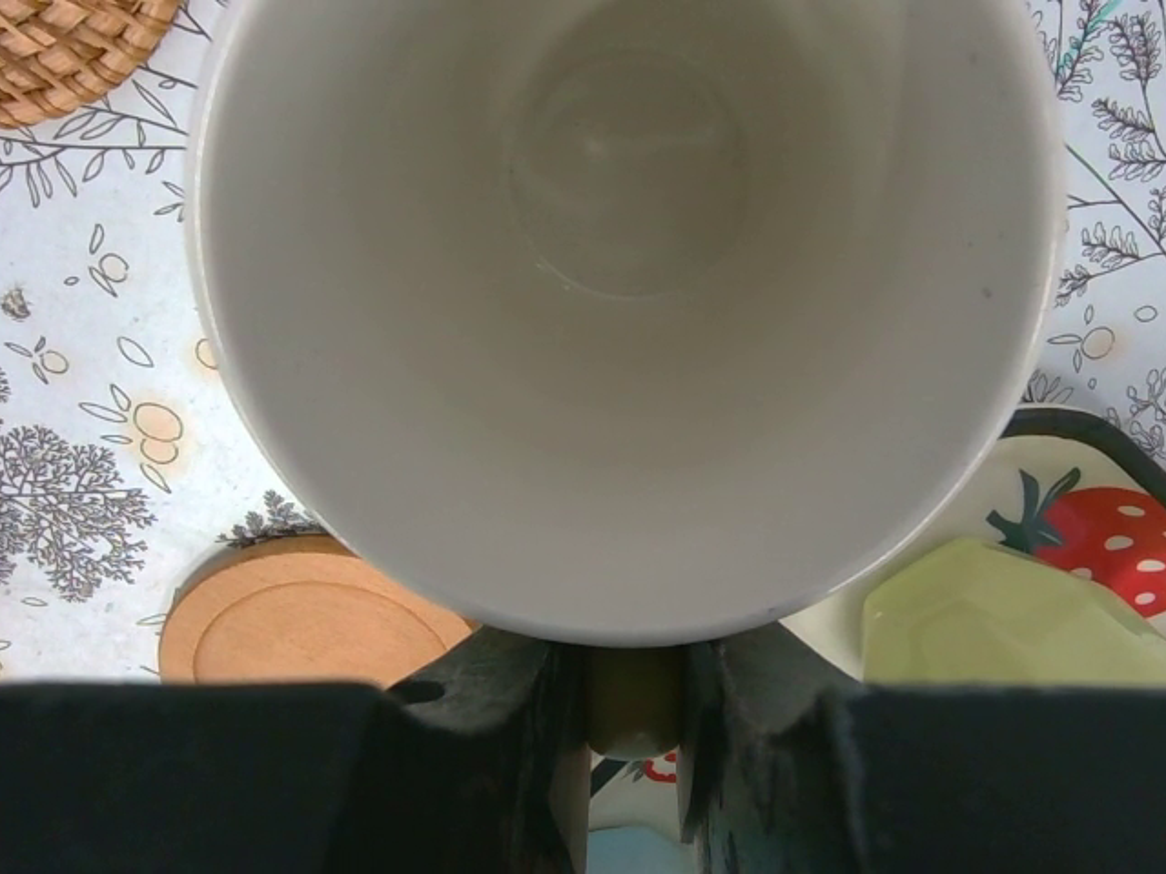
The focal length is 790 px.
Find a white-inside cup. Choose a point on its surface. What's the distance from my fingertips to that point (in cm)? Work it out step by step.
Where the fingertips would meet: pixel (635, 543), depth ≈ 14.9 cm
White-inside cup: pixel (623, 244), depth ≈ 16.3 cm
Forward = object depth - fingertip depth = 16.3 - 14.9 = 1.4 cm
Right of the fingertips ≈ -0.2 cm
Down from the fingertips ≈ -6.0 cm
Distance = √(forward² + right² + down²) = √(1.4² + (-0.2)² + (-6.0)²) = 6.2 cm
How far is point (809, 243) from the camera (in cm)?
12.6
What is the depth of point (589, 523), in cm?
10.0
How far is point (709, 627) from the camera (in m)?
0.087
